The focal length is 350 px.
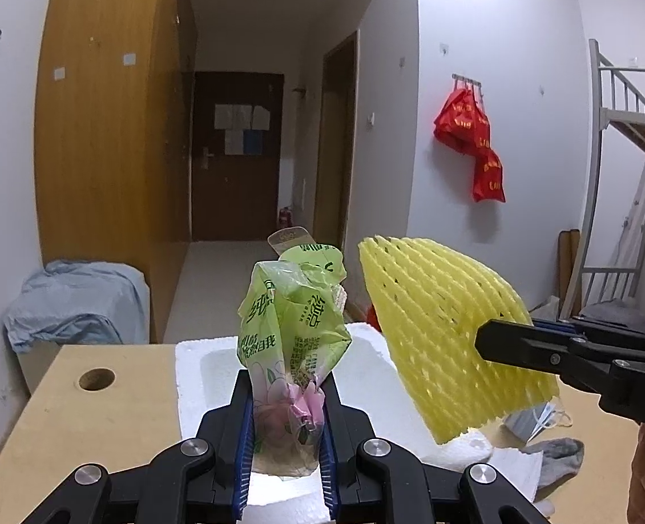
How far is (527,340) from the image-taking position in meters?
0.13

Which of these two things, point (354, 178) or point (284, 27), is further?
point (284, 27)

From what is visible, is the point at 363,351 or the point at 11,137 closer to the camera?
the point at 363,351

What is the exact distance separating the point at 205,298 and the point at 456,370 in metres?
2.59

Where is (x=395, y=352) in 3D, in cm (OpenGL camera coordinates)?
(3.4, -4.1, -15.7)

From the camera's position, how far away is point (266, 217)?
13.774 ft

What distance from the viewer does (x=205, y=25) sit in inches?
123.77

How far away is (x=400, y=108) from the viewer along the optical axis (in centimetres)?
174.5

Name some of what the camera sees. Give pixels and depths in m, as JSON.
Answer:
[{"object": "grey sock", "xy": [560, 457], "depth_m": 0.330}, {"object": "green tissue pack", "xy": [292, 326], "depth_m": 0.114}]

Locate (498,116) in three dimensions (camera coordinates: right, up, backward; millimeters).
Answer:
(1020, 843, -1718)

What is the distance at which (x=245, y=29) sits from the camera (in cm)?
333.4

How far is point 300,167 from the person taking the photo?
147.14 inches

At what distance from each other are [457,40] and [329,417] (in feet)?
6.69

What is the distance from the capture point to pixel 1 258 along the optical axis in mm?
971

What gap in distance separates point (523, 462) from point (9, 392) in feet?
5.37

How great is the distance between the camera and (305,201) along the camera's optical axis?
11.680 feet

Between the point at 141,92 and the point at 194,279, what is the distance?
1850 millimetres

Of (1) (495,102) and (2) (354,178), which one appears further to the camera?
(2) (354,178)
